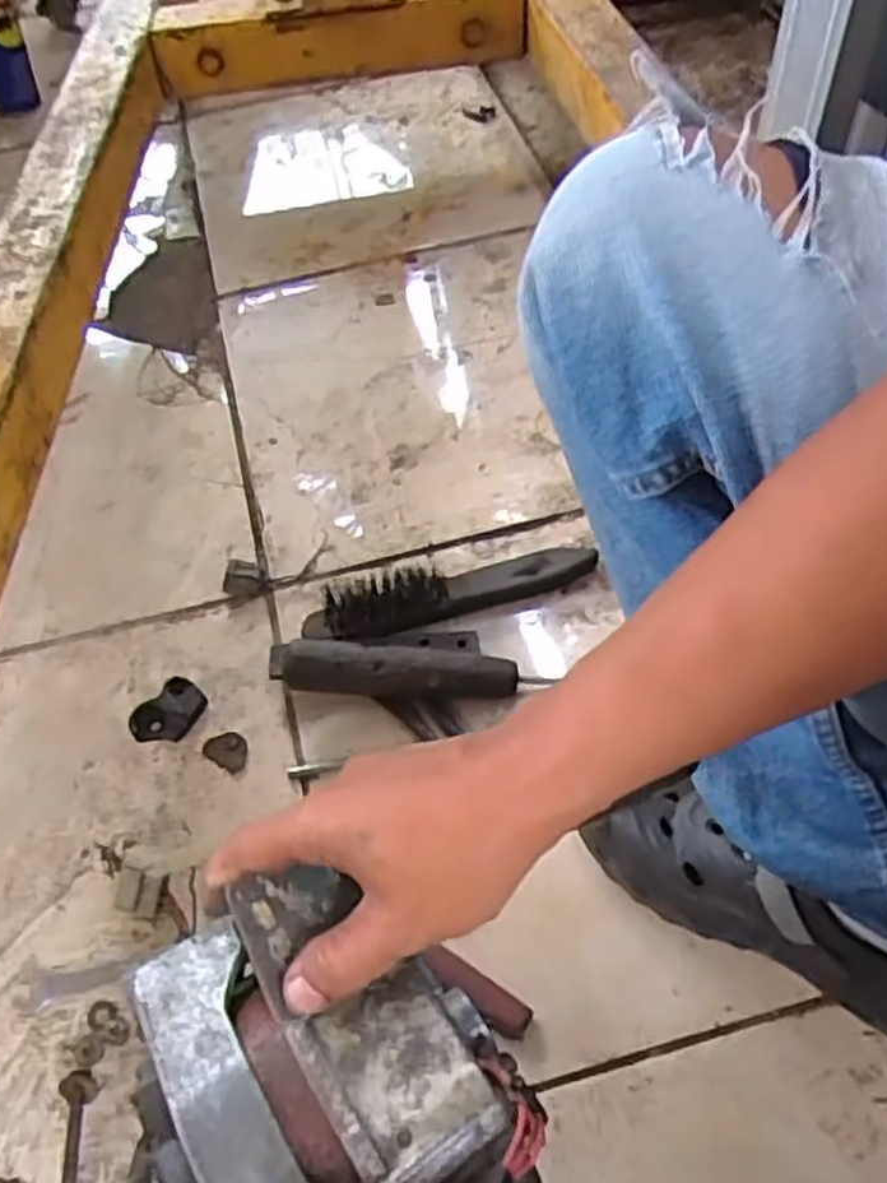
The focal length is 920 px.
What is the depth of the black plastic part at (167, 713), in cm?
69.0
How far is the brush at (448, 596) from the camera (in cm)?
73.1
